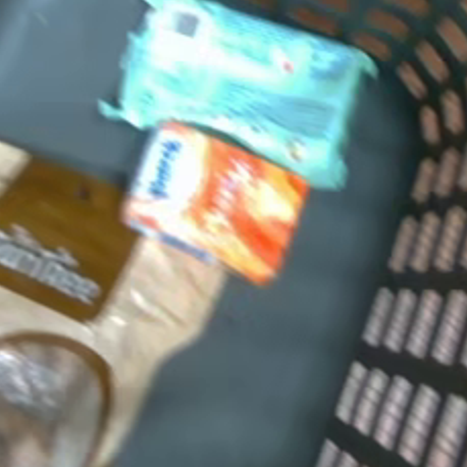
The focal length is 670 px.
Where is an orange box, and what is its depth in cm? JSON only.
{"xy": [213, 198], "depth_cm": 30.5}
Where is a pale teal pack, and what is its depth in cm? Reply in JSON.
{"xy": [235, 74], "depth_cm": 32.3}
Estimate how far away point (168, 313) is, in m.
0.312
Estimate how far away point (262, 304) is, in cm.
32.5
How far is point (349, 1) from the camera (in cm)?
29.9
